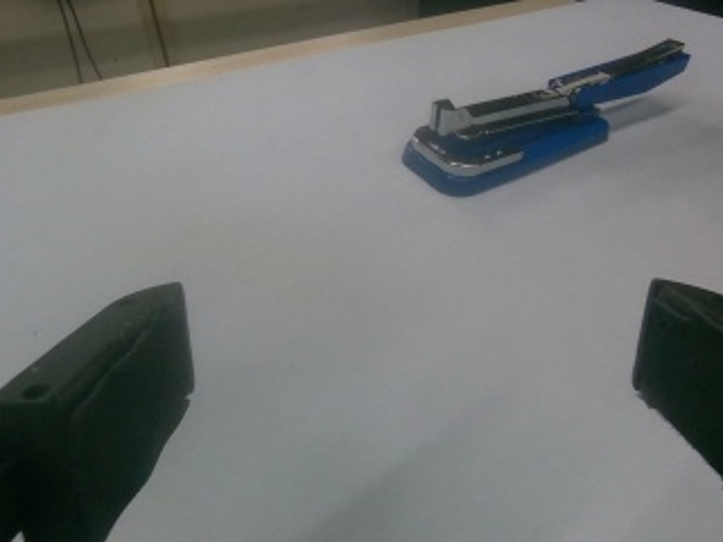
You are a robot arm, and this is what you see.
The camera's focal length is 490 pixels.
* **the stapler seen at [545, 118] range from camera (meters):** 0.289
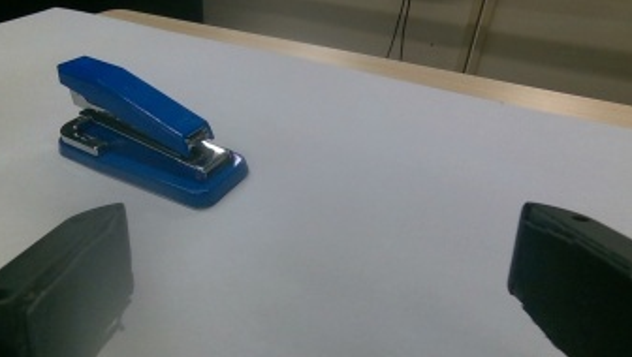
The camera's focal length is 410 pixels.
* **the stapler seen at [149, 130] range from camera (meters):** 0.235
